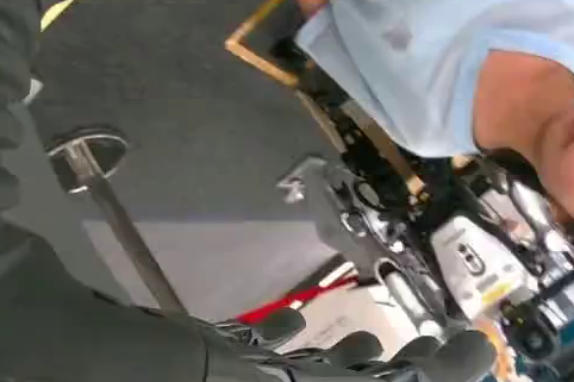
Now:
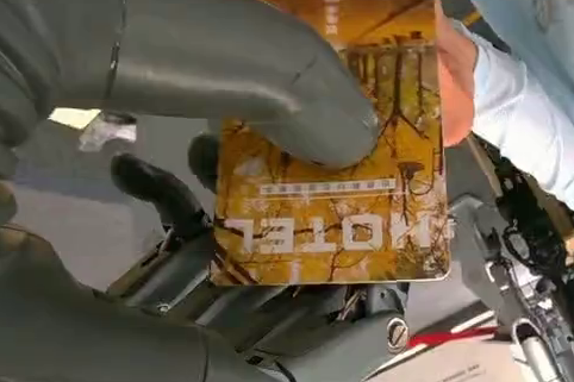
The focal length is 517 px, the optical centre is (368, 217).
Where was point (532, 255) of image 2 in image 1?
[382, 200]
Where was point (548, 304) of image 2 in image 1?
[397, 247]
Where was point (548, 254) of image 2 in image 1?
[395, 196]
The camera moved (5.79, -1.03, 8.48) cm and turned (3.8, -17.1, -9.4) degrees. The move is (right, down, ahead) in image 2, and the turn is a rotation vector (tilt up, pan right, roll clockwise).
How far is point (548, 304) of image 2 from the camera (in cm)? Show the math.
In image 1: (397, 247)
Lens distortion: small
With the camera's turn undone = (397, 247) rotated by (-3.8, 17.1, 9.4) degrees = (551, 303)
Parallax in x = 551 - 548 = 3 px, too small to triangulate
Depth by eye ≈ 181.9 cm
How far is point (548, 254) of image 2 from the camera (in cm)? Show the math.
In image 1: (395, 196)
Lens distortion: small
With the camera's turn undone = (395, 196) rotated by (-3.8, 17.1, 9.4) degrees = (557, 248)
Parallax in x = 557 - 548 = 9 px, too small to triangulate
Depth by eye ≈ 181.3 cm
